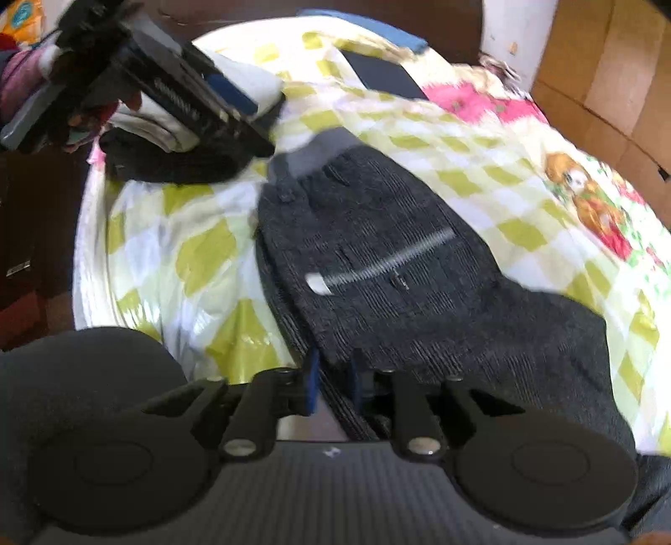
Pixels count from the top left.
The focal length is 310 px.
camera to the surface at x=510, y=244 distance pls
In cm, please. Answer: Close to 29.1 centimeters.
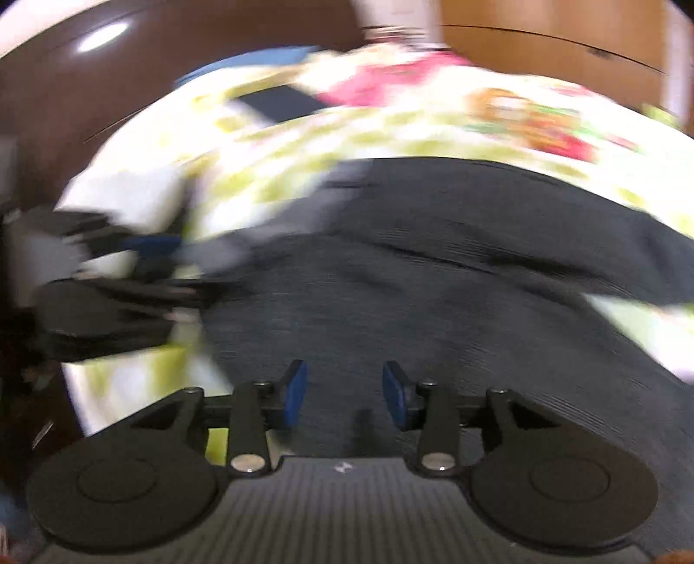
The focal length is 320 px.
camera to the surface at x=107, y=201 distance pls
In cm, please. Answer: Close to 35.3 centimeters.
